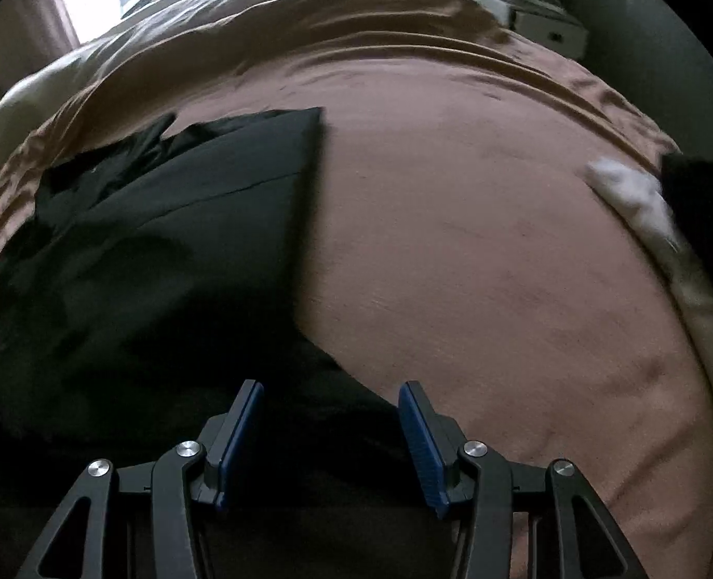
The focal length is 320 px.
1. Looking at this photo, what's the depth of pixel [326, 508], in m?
Somewhere near 0.108 meters.
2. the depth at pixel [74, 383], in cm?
13.6 centimeters, roughly.
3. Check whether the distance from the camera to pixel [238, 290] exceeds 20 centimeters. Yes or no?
No.
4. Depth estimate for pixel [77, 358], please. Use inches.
Looks like 5.7 inches.
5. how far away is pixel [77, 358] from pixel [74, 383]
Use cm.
roughly 1.7 centimeters
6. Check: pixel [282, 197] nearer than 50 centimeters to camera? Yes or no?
Yes.
